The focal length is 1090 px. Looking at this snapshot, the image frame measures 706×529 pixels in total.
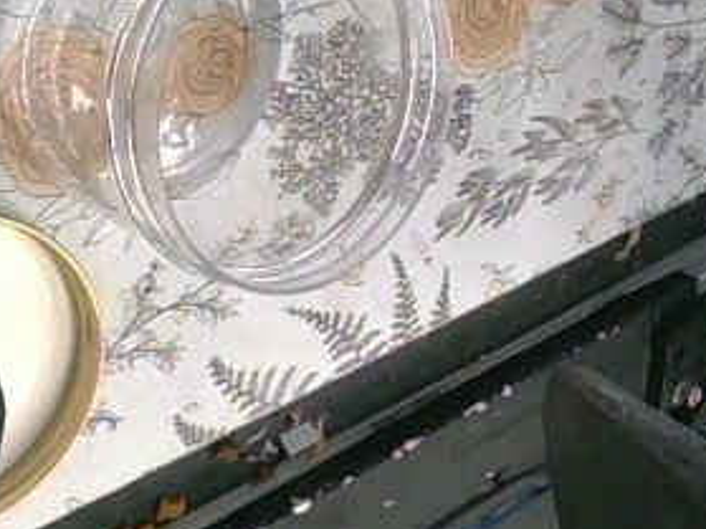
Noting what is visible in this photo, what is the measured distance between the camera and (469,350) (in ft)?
1.345

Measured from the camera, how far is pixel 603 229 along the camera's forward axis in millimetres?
431

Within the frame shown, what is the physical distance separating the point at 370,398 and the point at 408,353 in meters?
0.021

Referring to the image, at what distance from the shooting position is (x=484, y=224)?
14.92 inches

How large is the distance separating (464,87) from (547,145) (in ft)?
0.174

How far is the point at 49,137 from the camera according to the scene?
0.839 feet

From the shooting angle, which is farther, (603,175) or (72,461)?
(603,175)

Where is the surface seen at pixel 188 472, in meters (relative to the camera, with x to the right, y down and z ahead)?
(-0.054, 0.067, 0.350)

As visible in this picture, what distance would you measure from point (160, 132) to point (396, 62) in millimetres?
83

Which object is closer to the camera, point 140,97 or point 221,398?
point 140,97

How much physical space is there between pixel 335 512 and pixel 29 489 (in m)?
0.133

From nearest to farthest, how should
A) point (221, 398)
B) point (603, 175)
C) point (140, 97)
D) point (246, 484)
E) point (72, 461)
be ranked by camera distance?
point (140, 97) < point (72, 461) < point (221, 398) < point (246, 484) < point (603, 175)

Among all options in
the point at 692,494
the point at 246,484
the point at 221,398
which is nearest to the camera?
the point at 692,494

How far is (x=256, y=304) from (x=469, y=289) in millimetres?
95

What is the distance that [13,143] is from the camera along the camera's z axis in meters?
0.250

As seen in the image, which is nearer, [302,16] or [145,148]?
[145,148]

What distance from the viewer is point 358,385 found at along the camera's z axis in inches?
14.82

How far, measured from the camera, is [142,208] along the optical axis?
0.919 ft

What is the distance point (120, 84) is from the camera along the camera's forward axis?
10.32 inches

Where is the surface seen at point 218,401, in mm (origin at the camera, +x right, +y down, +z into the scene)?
(-41, 41, 323)

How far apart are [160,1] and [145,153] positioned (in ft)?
0.126

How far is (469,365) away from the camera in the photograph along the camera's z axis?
415 millimetres

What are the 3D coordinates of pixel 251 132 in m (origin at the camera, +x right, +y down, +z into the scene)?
(-0.028, -0.036, 0.297)
